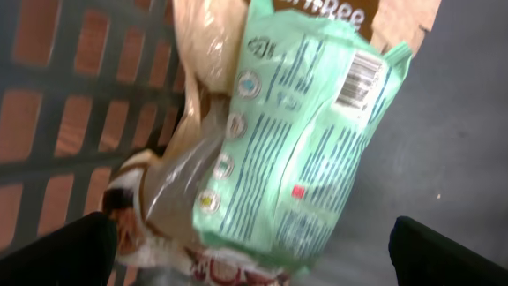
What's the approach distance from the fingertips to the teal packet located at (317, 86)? Looking down the gripper's axis, the fingertips are behind the teal packet located at (317, 86) by 2.1 inches.
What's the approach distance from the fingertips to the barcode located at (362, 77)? Looking down the gripper's axis, the fingertips are behind the barcode located at (362, 77) by 2.1 inches.
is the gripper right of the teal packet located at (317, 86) No.
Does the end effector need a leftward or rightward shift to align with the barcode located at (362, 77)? For alignment with the barcode located at (362, 77), the direction of travel is right.
